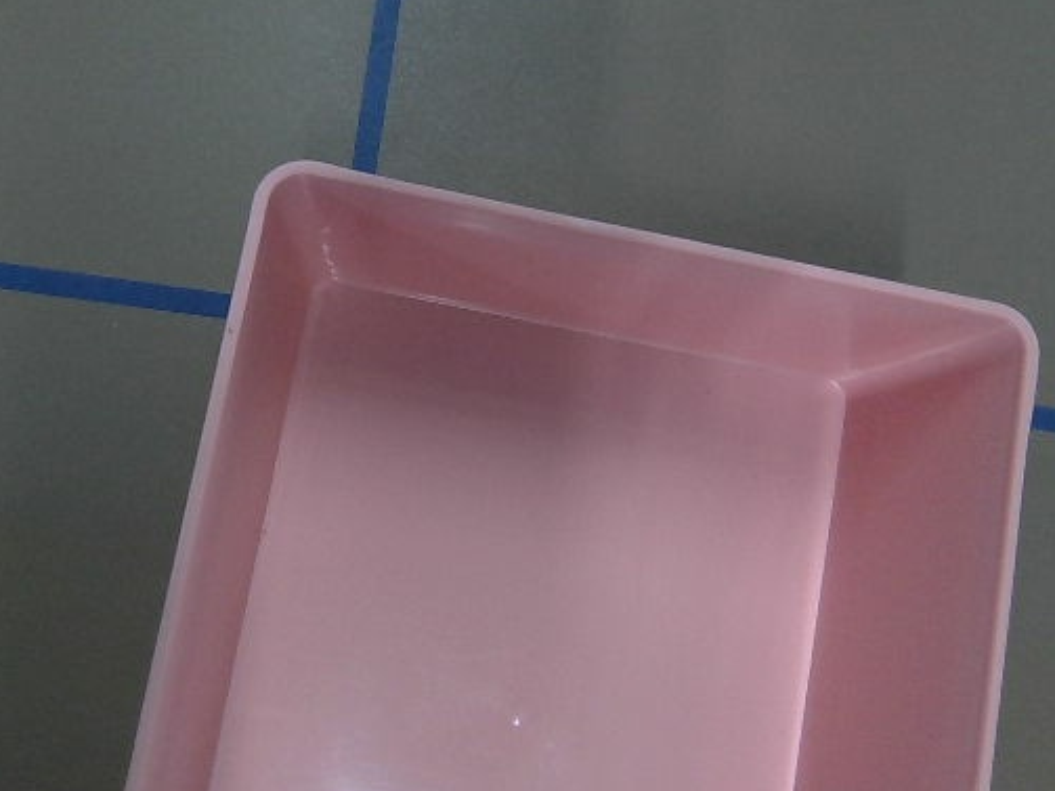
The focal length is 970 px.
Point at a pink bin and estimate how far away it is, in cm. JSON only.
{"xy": [596, 552], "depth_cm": 38.2}
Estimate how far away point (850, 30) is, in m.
0.416
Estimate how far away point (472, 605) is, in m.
0.376
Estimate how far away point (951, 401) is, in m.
0.337
